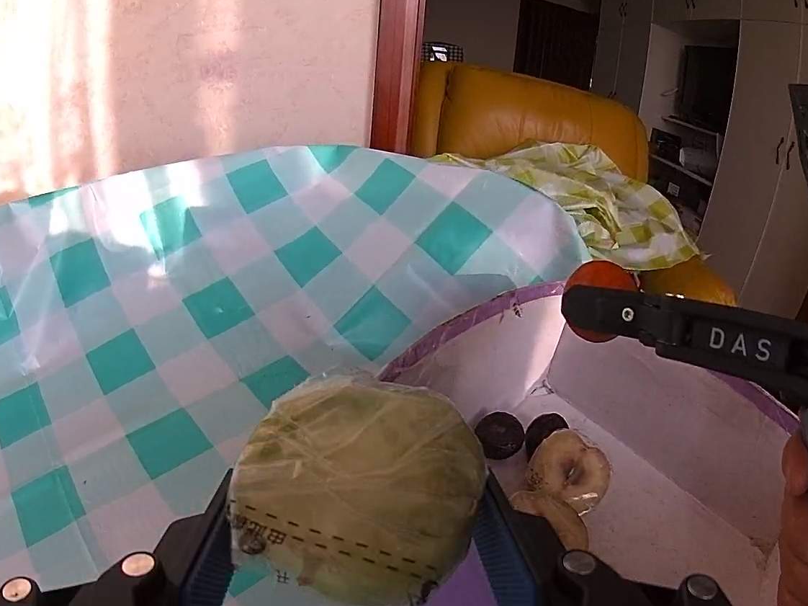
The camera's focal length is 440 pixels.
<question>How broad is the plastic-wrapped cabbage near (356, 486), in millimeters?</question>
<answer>58</answer>
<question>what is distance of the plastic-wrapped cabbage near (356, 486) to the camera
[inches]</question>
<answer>3.7</answer>
